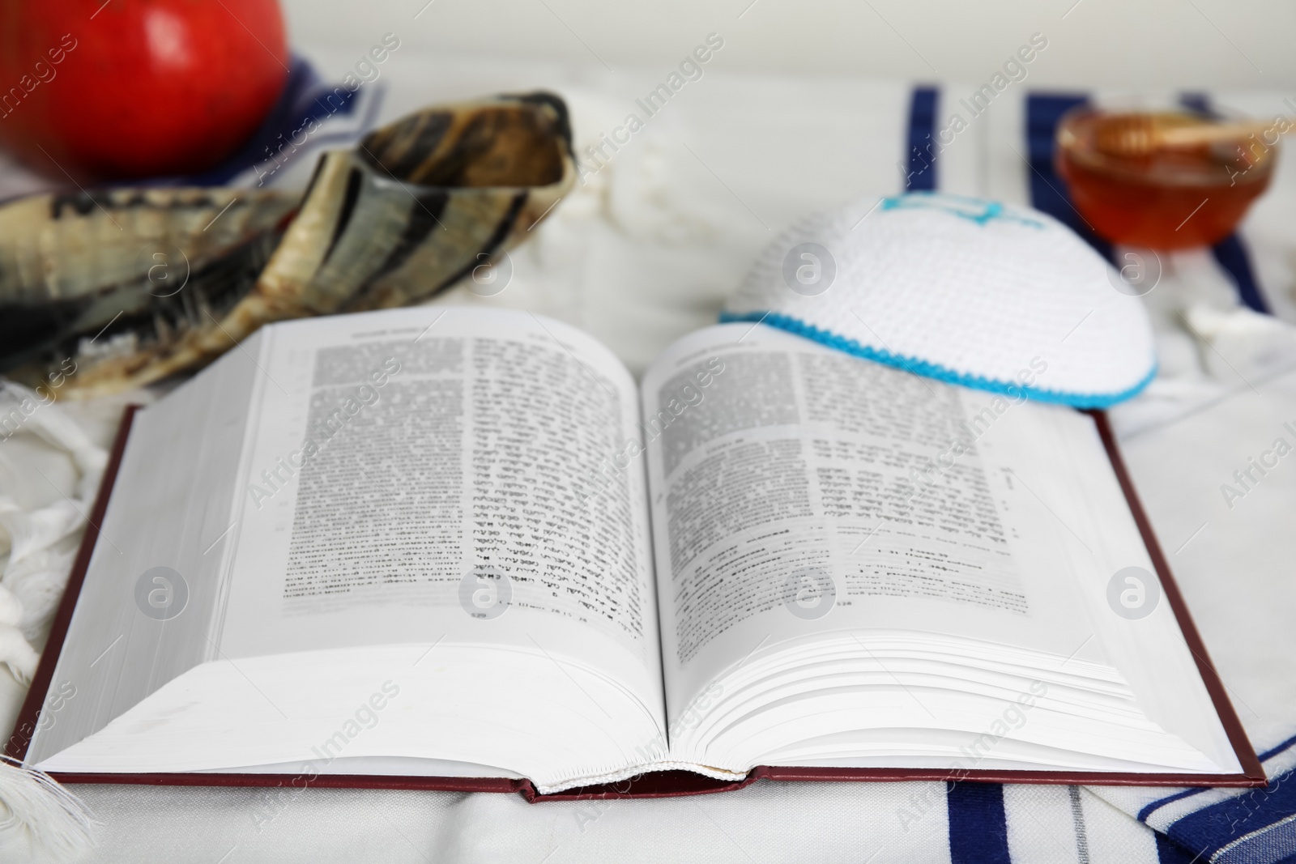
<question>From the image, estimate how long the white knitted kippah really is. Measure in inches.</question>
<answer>6.0 inches.</answer>
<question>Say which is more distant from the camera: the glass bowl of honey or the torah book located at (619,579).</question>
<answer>The glass bowl of honey.</answer>
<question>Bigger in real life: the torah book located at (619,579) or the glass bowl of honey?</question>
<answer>The torah book.</answer>
